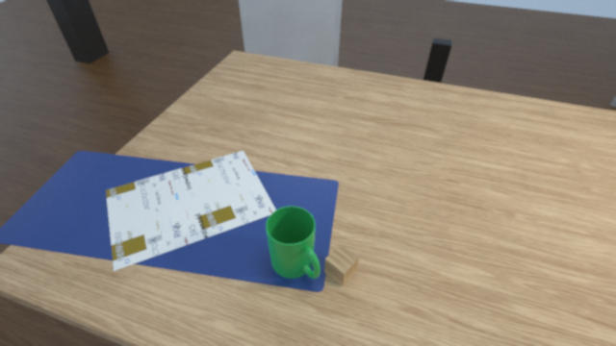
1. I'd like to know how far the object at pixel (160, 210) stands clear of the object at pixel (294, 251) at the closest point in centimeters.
approximately 8 cm
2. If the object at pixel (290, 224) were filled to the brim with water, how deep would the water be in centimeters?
approximately 9 cm
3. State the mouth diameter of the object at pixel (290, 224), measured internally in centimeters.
approximately 7 cm
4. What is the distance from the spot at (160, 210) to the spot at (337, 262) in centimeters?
approximately 37 cm
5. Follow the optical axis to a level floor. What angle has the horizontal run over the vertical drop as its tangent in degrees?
approximately 47°
